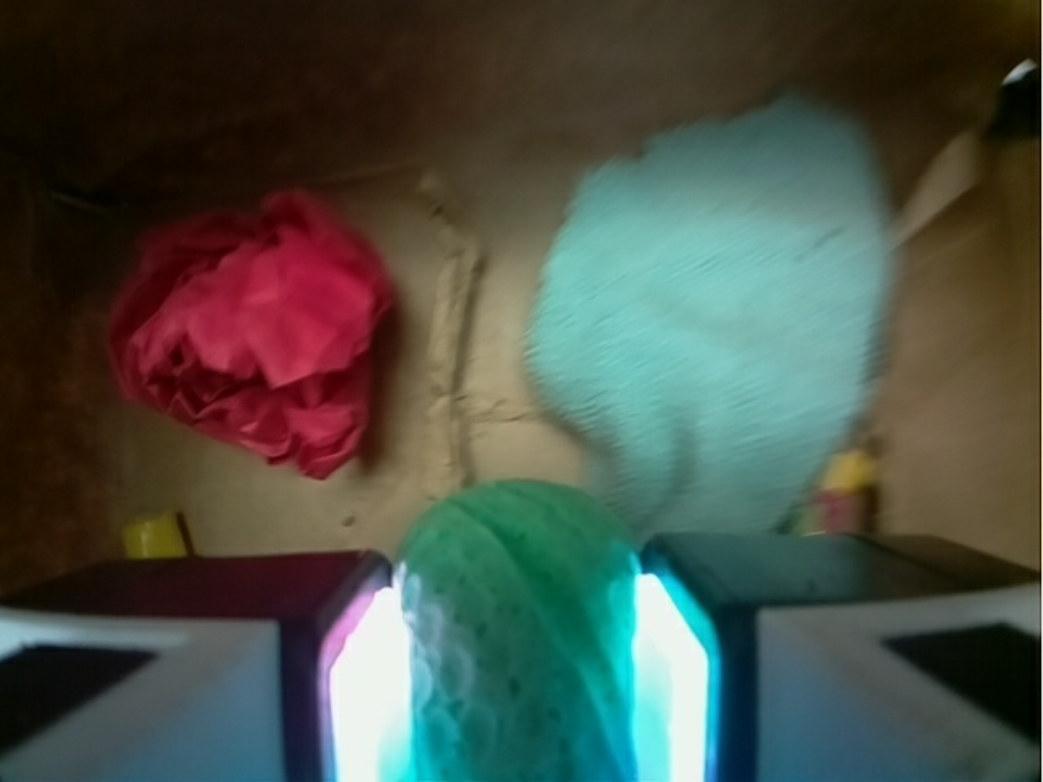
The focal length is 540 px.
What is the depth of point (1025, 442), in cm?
13.0
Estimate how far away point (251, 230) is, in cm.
10.7
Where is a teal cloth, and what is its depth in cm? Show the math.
Pixel: (719, 269)
Opposite edges: (543, 279), (873, 348)
Size in pixels = √((873 - 543)² + (348 - 279)²) = 337 px
Physical size ≈ 6.5 cm
Distance = focal length · physical size / size in pixels = 540 · 6.5 / 337 = 10.4 cm
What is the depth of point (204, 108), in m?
0.119
